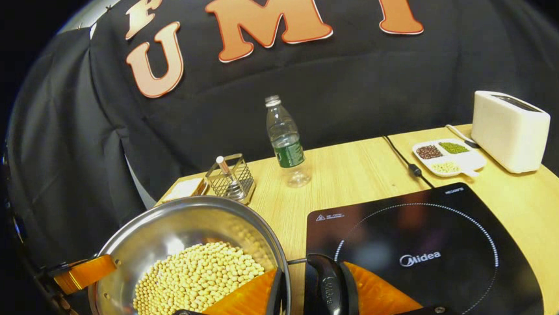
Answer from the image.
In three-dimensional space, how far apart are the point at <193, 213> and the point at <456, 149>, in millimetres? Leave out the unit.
587
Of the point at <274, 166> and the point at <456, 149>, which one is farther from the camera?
point at <274, 166>
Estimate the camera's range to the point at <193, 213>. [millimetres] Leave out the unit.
249
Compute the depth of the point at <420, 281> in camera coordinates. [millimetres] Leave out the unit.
144
